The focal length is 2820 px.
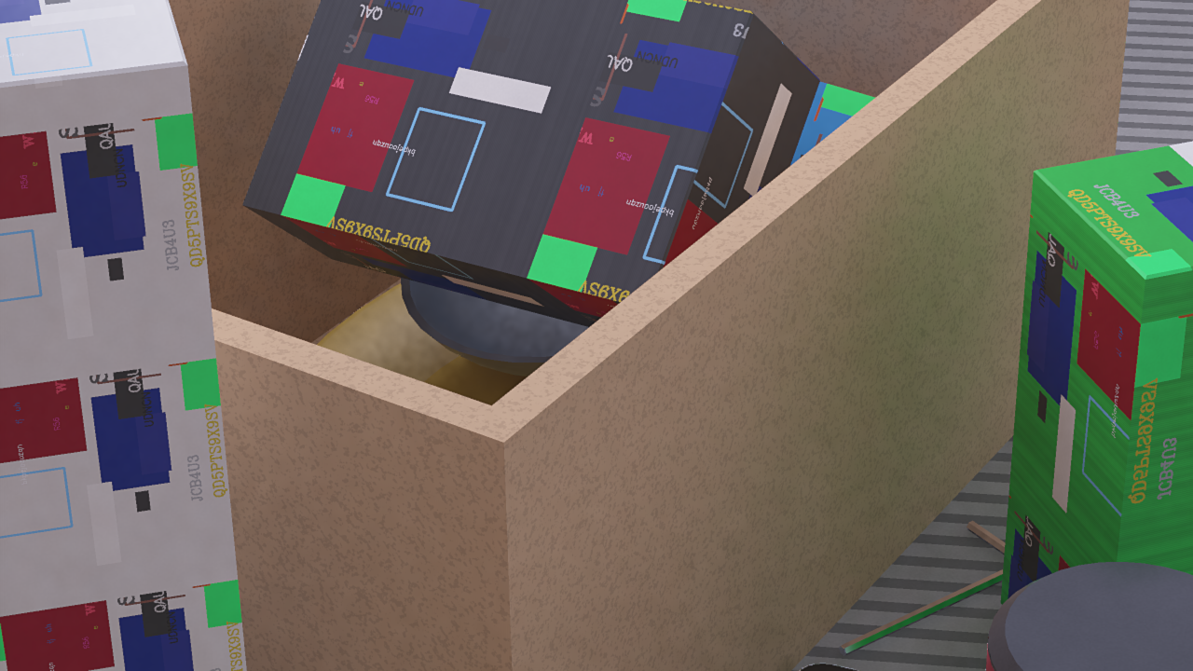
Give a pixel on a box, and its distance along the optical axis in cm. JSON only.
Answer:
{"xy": [527, 141], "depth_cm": 87.5}

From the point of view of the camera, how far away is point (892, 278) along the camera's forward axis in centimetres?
86.7

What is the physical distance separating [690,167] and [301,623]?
186 millimetres

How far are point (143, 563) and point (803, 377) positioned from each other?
0.789ft

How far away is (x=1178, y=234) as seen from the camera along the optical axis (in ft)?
2.612

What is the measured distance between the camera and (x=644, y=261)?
2.768 feet

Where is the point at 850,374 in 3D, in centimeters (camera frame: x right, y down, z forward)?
(7.8, 1.2, 86.0)

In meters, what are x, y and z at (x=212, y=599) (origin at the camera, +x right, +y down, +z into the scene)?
(-0.092, 0.063, 0.675)

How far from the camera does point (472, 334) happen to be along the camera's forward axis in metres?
0.954

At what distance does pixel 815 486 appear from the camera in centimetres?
86.2

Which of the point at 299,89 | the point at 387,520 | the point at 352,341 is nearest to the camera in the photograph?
the point at 387,520

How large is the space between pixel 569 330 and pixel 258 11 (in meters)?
0.154

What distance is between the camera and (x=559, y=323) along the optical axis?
3.141 feet

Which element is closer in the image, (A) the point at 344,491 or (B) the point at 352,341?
(A) the point at 344,491

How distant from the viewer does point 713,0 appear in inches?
41.78

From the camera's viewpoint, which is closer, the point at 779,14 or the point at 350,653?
the point at 350,653

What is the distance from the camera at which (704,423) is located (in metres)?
0.783

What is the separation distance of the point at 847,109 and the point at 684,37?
0.111 meters
